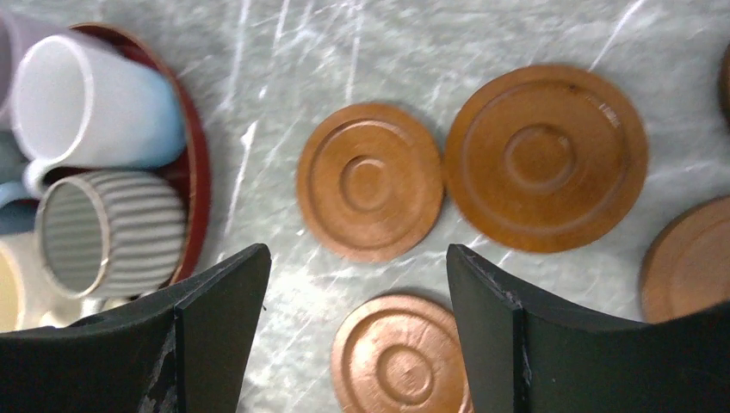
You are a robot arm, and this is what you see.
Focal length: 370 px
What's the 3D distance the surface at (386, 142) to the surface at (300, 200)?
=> 7.6cm
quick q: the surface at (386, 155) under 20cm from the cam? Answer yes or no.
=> no
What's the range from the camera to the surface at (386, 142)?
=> 25.2cm
